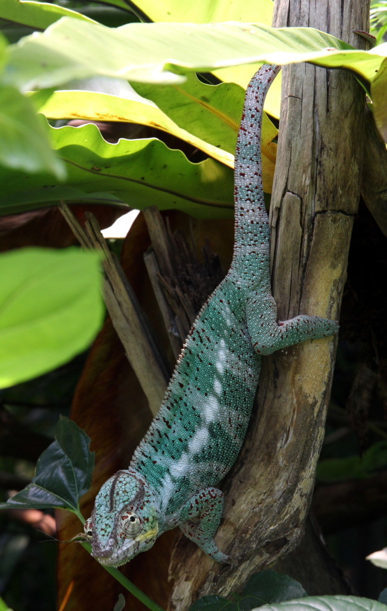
Question: How far away from the viewer does the glossy leaf seen at (170, 51) sit (cm)?
Answer: 41.7cm

